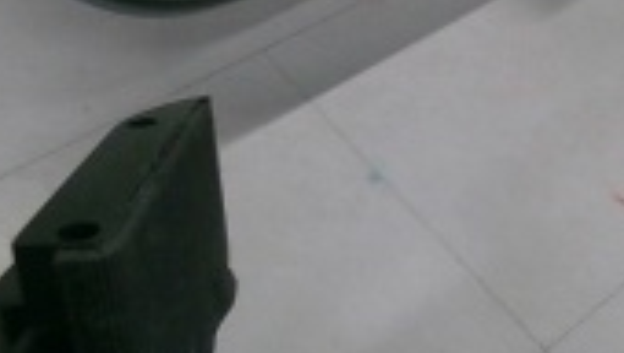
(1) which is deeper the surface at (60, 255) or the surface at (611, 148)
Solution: the surface at (611, 148)
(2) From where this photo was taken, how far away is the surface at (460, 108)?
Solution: 18.0 centimetres
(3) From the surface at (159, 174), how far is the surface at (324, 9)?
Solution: 11.7 centimetres
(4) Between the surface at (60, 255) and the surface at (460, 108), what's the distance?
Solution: 12.0 centimetres
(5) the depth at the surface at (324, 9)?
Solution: 19.7 centimetres
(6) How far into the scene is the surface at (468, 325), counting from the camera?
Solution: 14.9 centimetres
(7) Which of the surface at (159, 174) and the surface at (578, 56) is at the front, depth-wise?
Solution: the surface at (159, 174)
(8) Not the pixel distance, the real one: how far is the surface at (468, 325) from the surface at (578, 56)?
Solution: 7.9 centimetres
